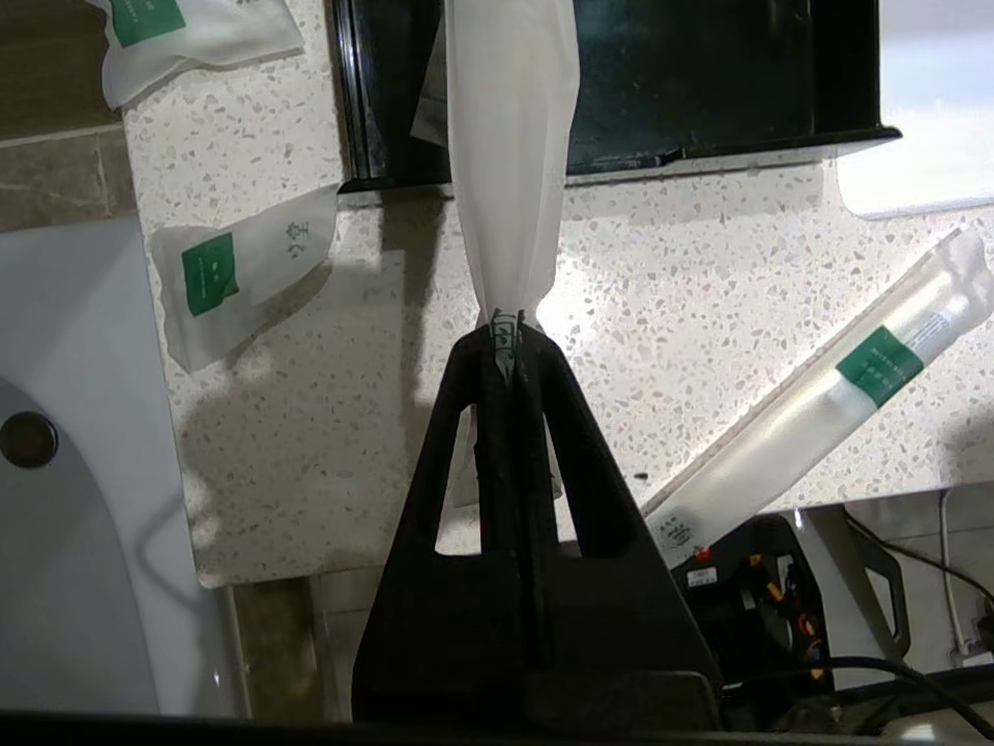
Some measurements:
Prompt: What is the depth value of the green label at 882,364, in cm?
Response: The green label at 882,364 lies at roughly 29.7 centimeters from the camera.

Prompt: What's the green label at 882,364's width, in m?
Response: To grasp the green label at 882,364, the gripper must open about 0.028 meters.

